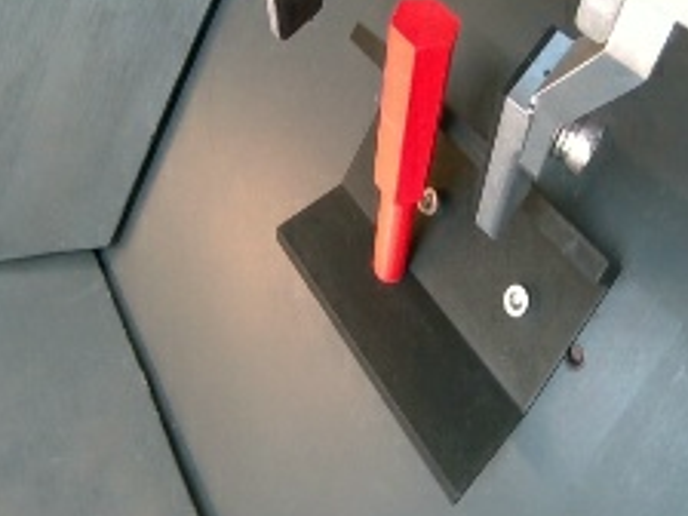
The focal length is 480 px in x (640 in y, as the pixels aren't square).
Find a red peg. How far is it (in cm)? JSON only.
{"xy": [422, 35], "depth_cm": 14.6}
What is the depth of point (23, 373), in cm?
32.4
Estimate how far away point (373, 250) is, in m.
0.229
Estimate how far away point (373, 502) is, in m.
0.232
